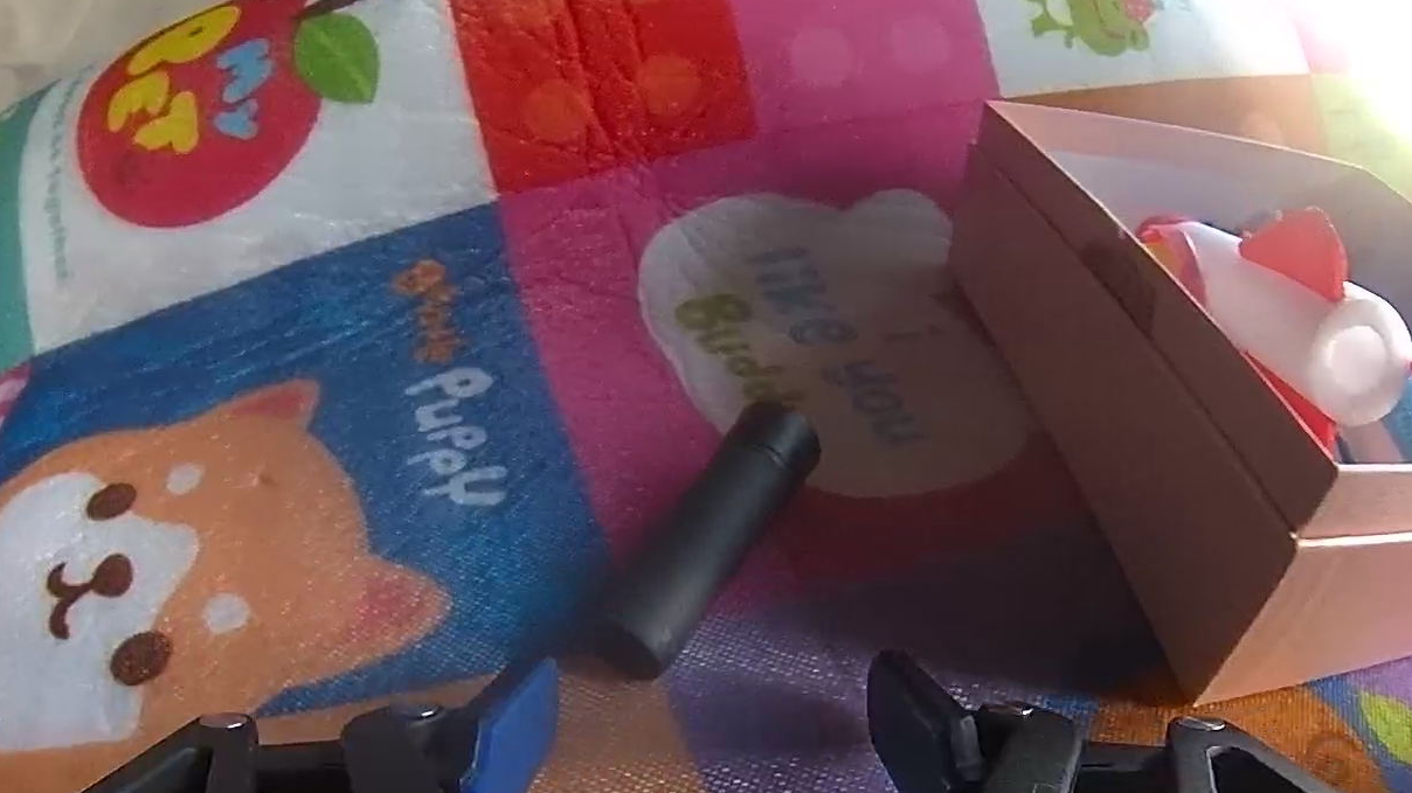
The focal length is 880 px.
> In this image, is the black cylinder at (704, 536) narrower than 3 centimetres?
Yes
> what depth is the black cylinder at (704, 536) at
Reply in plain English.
The black cylinder at (704, 536) appears at a camera distance of 18.8 centimetres.
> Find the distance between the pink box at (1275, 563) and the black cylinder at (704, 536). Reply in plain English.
Straight-line distance, the pink box at (1275, 563) to the black cylinder at (704, 536): 11.9 centimetres.
